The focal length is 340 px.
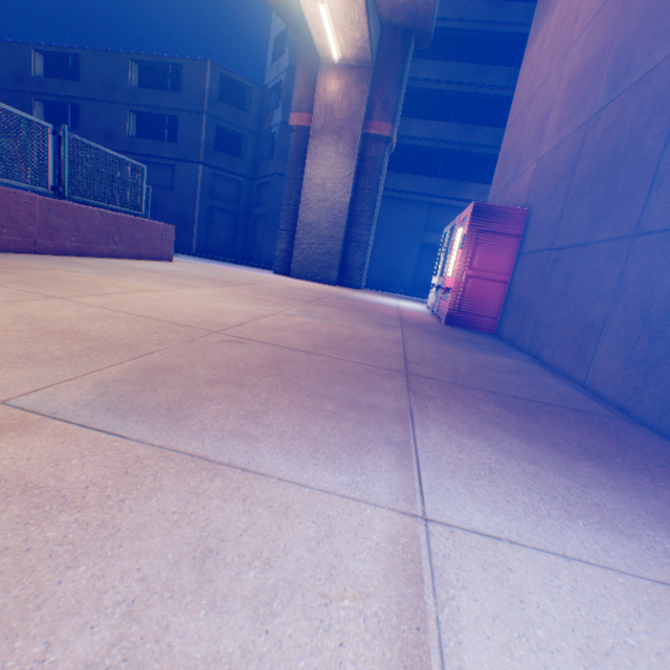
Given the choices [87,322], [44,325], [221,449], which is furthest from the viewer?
[87,322]

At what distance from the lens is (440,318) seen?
21.6 ft

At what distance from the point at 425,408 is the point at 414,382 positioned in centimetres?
44

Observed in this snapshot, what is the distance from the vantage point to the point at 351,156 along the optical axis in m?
9.85

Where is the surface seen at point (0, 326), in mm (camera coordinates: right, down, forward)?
(-1974, -53, 1978)

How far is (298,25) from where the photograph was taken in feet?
32.9

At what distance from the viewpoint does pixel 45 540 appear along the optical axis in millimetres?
730

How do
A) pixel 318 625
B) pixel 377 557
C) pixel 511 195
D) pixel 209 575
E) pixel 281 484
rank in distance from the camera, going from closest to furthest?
pixel 318 625 → pixel 209 575 → pixel 377 557 → pixel 281 484 → pixel 511 195

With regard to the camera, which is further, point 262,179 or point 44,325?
point 262,179

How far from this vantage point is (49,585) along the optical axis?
64cm

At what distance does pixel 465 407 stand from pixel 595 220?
2744 millimetres

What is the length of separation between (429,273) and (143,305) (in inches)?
901

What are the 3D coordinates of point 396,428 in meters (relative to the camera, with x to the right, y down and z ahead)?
(0.28, 0.43, 1.55)

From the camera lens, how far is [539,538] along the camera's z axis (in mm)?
1002

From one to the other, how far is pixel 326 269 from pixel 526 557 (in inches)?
395

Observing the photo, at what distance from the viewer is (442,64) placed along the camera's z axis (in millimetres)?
18734

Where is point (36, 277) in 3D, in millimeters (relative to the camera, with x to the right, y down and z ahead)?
(-3206, -612, 3594)

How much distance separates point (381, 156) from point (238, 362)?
9997 millimetres

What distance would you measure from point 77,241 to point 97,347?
5687 mm

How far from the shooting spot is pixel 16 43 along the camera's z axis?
22.9 meters

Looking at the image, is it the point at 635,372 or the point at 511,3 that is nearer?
the point at 635,372

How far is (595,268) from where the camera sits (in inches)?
124

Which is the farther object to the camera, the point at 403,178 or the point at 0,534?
the point at 403,178
